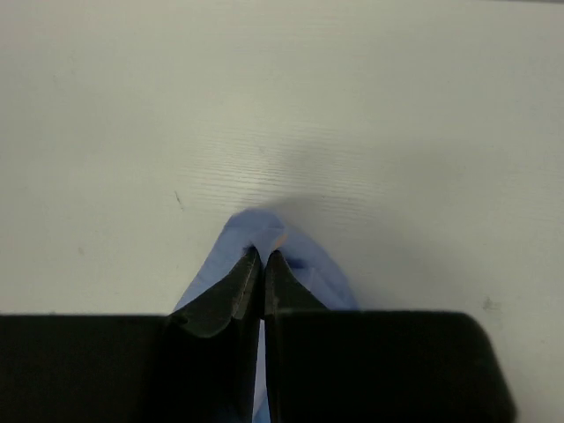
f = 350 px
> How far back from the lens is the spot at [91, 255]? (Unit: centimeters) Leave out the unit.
32
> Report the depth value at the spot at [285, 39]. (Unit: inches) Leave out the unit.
11
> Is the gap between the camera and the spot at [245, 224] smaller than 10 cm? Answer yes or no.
No.
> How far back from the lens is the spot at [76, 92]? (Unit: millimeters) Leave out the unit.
305
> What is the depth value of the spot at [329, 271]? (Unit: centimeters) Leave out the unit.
30
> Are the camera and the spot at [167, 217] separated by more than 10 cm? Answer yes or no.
Yes.
